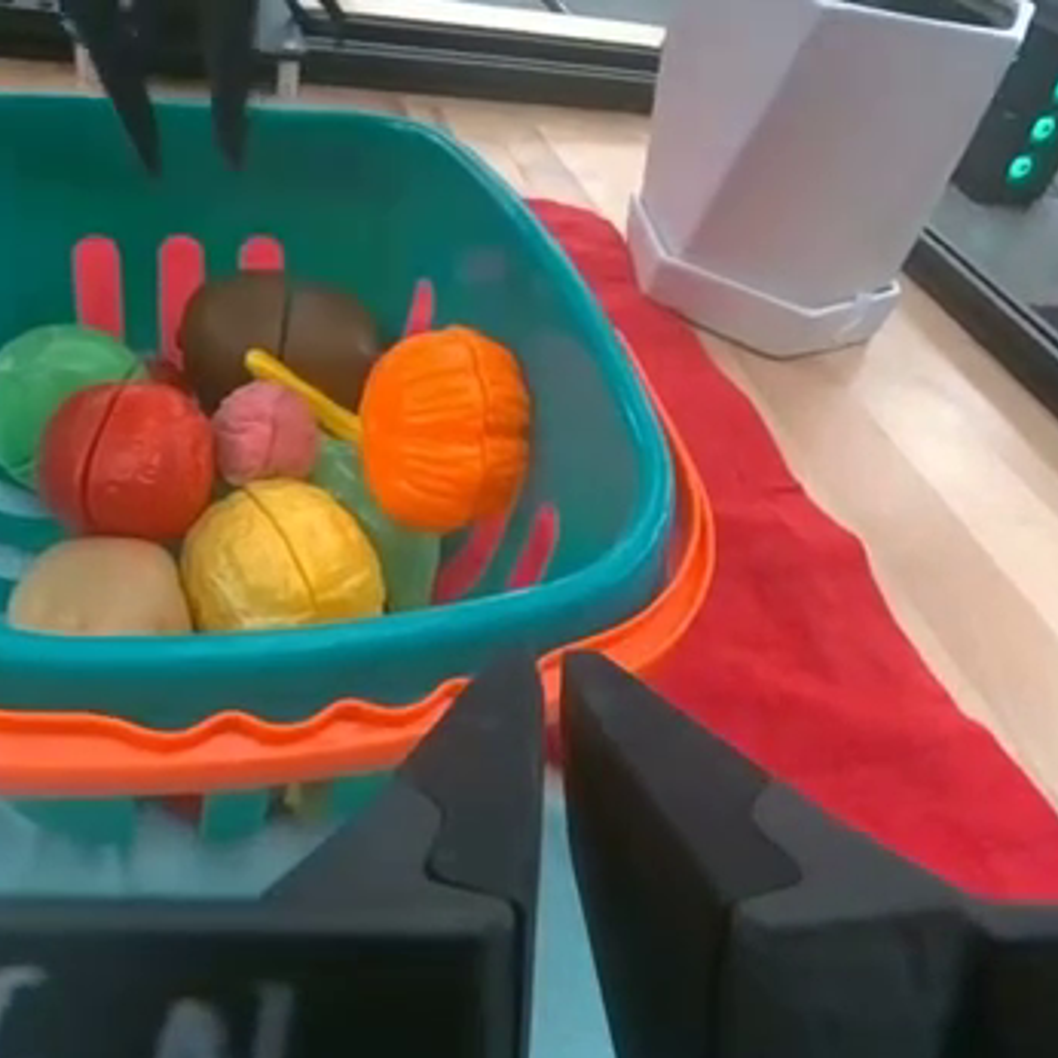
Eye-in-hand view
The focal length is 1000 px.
Not the length, the width: how wide is the produce at <273, 429> (mm)?

26 millimeters

From the camera, how far is the produce at <273, 429> (mm)?

263 millimeters

